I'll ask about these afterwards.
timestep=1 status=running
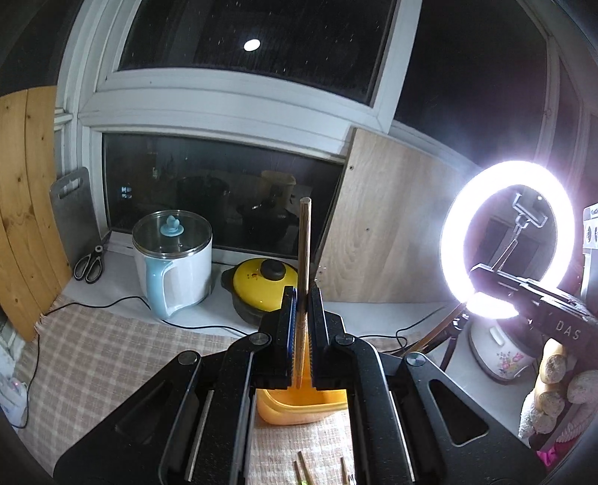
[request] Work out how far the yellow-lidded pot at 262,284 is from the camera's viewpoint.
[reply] Approximately 16.4 inches
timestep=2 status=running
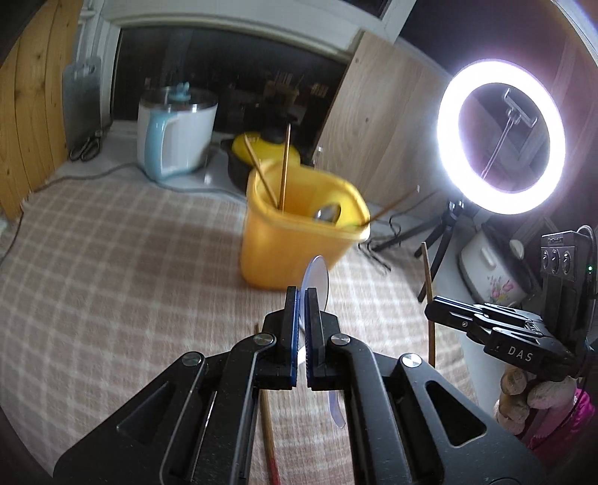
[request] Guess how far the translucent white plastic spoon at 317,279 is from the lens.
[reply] Approximately 5.8 inches
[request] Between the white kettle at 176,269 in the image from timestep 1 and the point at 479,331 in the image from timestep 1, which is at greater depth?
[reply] The point at 479,331 in the image from timestep 1
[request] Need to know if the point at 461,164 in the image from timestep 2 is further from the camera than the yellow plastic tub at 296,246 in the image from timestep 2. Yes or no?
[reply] Yes
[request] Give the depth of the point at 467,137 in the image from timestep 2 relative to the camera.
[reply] Approximately 10.8 inches
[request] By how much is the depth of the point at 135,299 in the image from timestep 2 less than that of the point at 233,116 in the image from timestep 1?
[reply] 6.2 inches
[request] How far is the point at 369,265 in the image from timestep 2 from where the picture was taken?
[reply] Approximately 16.9 inches
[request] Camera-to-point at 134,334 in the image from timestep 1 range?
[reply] Approximately 12.7 inches
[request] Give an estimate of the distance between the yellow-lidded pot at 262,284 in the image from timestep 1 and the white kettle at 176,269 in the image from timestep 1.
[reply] Approximately 6.3 inches
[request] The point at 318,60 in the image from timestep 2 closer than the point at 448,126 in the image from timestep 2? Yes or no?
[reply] No
